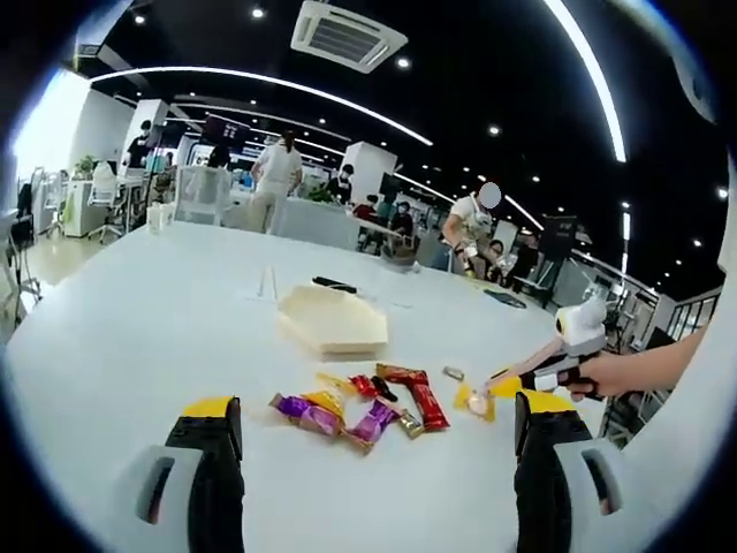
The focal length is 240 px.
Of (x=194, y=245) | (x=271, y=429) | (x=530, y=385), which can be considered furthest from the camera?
(x=194, y=245)

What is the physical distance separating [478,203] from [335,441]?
1725 mm

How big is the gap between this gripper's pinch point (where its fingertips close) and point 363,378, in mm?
206

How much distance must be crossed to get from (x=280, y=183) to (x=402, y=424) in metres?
2.454

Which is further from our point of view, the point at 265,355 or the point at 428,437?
the point at 265,355

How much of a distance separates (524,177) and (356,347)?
5311mm

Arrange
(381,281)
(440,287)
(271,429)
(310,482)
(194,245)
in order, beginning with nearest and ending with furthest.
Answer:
(310,482) → (271,429) → (194,245) → (381,281) → (440,287)

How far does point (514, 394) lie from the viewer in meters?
0.269

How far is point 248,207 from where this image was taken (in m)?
2.172

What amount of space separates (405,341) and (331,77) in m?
4.018

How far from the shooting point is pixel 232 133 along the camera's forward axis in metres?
2.038

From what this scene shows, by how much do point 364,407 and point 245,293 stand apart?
33.4 centimetres

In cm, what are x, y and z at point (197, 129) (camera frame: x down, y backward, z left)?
(-411.8, -420.9, 469.0)

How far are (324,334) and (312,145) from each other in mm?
6279

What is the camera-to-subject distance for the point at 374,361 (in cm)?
39.1

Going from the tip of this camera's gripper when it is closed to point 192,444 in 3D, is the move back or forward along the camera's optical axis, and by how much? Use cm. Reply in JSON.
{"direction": "back", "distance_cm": 7.1}

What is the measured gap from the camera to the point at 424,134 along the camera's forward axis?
3884mm

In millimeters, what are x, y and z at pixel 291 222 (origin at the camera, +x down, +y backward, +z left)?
(-290, -1084, 386)

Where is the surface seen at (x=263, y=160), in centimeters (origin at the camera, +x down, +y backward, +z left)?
(-125.2, -206.4, 112.0)

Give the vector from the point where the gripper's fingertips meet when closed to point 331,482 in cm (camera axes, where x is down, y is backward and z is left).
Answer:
(13.2, -4.3, 3.7)

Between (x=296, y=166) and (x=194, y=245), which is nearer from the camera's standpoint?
(x=194, y=245)

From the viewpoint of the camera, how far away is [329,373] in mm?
325

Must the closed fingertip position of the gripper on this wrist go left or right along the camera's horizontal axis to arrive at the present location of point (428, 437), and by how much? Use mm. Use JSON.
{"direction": "right", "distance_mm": 72}

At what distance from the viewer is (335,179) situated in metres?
3.984

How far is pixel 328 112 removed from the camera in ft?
13.922

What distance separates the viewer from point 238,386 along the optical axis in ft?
0.781

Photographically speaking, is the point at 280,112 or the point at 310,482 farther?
the point at 280,112
